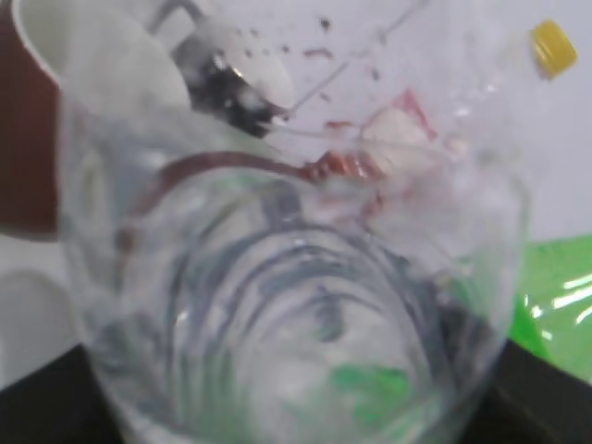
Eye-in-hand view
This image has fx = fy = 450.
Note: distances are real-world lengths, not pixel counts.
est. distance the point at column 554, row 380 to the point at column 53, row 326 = 19 centimeters
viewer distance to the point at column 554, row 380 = 7 centimeters
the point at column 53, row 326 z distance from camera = 19 centimeters
